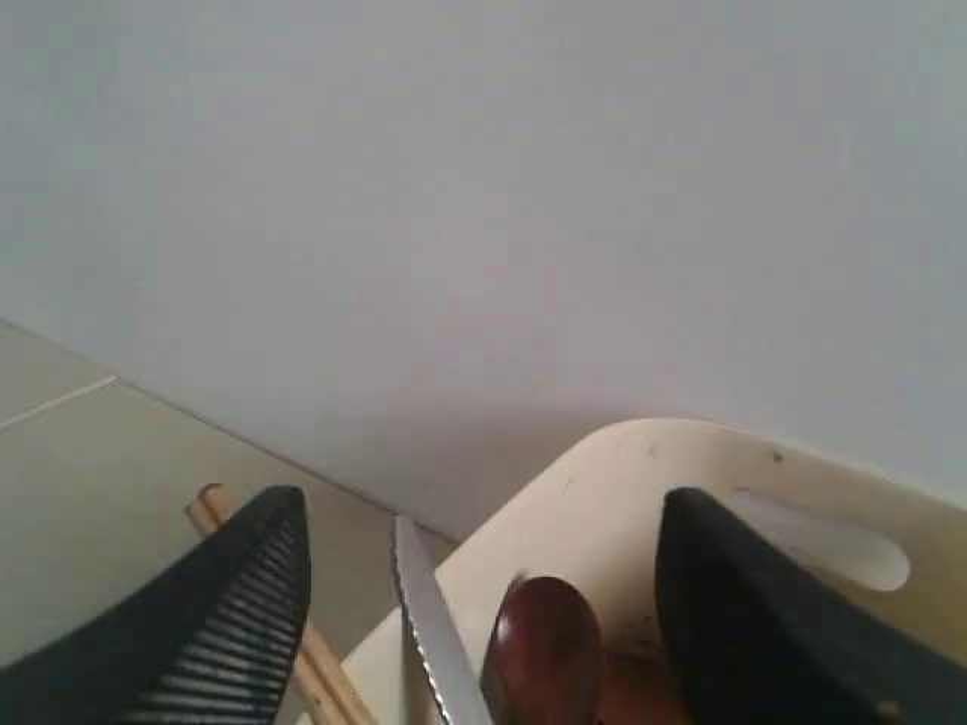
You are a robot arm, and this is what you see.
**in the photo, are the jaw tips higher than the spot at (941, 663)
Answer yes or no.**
Yes

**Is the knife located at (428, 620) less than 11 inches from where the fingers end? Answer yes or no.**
Yes

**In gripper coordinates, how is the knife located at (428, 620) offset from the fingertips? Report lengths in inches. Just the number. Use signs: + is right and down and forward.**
-0.7, 3.8, 3.7

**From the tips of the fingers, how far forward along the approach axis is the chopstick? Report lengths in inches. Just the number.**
2.3

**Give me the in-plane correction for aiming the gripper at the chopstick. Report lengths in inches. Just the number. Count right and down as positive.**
-1.6, 3.7

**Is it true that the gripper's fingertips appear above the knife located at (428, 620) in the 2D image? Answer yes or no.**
Yes

